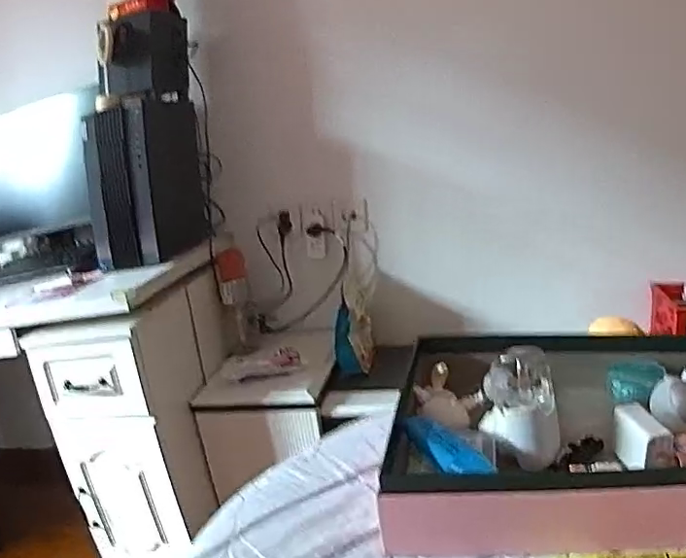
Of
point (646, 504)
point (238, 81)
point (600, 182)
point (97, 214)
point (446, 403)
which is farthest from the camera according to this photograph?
point (238, 81)

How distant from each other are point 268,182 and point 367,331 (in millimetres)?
459

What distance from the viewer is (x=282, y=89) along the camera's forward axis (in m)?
1.457

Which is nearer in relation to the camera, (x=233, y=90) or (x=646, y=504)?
(x=646, y=504)

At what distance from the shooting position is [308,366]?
132.5 centimetres

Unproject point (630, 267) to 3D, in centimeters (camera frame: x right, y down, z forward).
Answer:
(71.0, -4.7, 138.1)

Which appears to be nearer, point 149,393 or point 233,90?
point 149,393

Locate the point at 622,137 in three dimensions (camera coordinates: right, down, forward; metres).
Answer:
(0.653, -0.370, 1.322)

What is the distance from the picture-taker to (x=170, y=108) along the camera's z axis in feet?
4.259

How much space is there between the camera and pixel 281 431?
123.2cm

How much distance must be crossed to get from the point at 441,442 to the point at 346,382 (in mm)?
988

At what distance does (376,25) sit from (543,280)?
30.07 inches

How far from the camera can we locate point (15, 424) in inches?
75.90

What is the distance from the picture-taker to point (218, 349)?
1.419 meters

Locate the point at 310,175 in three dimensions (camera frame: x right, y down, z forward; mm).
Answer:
(-87, -259, 1489)

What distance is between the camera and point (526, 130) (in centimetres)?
136.8

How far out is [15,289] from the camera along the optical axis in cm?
137.4

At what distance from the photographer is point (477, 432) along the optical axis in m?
0.399

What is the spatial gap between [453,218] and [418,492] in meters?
1.183

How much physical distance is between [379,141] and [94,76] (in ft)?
2.785

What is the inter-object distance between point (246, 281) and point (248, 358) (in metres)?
0.196

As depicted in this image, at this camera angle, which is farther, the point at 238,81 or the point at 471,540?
the point at 238,81

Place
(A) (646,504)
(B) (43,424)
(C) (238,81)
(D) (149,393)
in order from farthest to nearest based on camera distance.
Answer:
1. (B) (43,424)
2. (C) (238,81)
3. (D) (149,393)
4. (A) (646,504)
